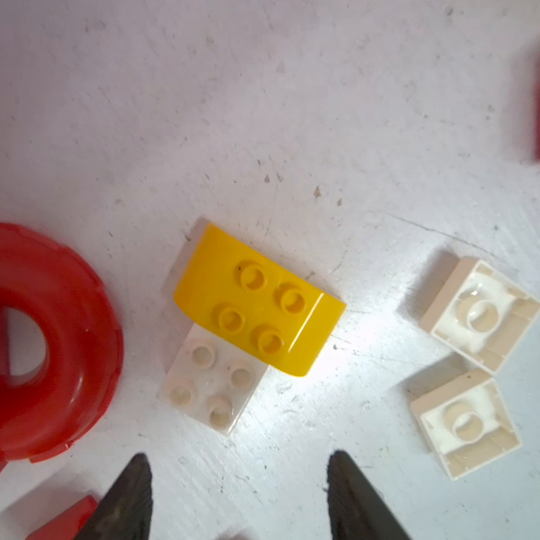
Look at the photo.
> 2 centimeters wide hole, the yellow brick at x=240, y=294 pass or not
no
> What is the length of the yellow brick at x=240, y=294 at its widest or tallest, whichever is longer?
I'd put the yellow brick at x=240, y=294 at 5.8 centimeters.
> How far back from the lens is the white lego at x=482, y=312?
Close to 13.2 centimeters.
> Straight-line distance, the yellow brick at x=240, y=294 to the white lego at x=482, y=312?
Approximately 9.1 centimeters.
